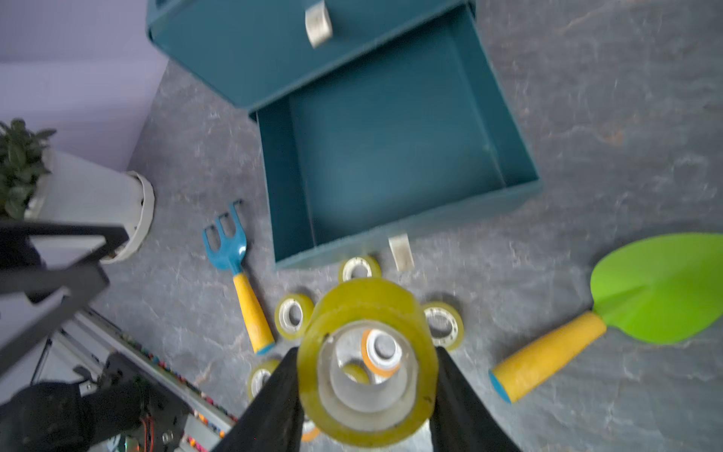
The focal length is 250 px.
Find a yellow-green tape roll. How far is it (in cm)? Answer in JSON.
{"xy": [365, 415], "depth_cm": 7.8}
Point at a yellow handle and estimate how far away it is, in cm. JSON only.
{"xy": [531, 366], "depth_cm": 20.5}
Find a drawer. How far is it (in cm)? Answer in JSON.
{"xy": [239, 43], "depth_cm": 15.9}
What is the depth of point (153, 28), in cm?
14.2
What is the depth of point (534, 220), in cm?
25.5
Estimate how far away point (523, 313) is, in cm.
24.2
